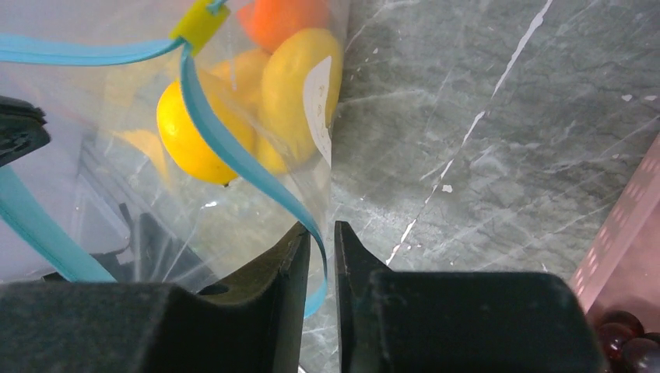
If an object at the centre and the yellow fruit at (x=195, y=158) were listed from left to right, would the yellow fruit at (x=195, y=158) be listed after or before the centre object?
A) after
B) before
Answer: B
Where would you grab the pink basket at (x=631, y=287), its left or right side, to pull it out toward the nearest side edge of the image?
A) left
B) right
Answer: B
